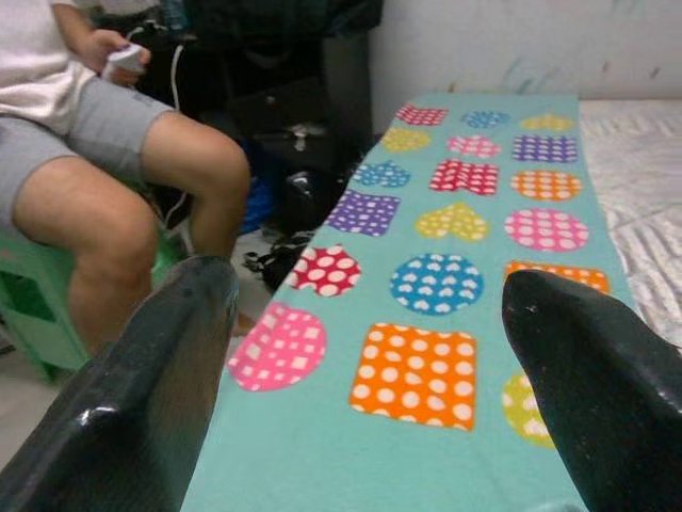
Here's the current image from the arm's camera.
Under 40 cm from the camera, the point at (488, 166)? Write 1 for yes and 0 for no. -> 0
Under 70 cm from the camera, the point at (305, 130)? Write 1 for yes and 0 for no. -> 0
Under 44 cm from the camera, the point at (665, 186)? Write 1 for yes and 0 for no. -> 0
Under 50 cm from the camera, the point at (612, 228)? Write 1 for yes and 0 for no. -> 0
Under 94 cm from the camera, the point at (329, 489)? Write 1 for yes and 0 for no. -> 1
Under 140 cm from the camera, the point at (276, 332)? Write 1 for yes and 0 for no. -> 1
